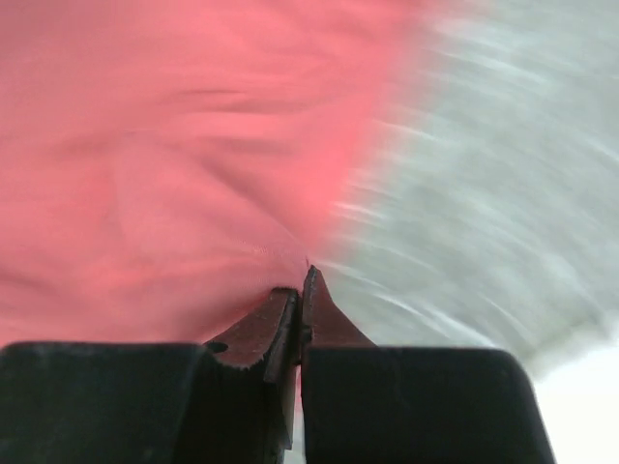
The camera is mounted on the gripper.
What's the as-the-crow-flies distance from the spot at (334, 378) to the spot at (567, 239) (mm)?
354 mm.

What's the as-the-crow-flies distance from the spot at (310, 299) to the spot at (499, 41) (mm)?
255 mm.

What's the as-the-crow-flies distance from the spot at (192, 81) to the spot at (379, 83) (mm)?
118 mm.

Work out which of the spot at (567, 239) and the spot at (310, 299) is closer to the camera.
The spot at (310, 299).

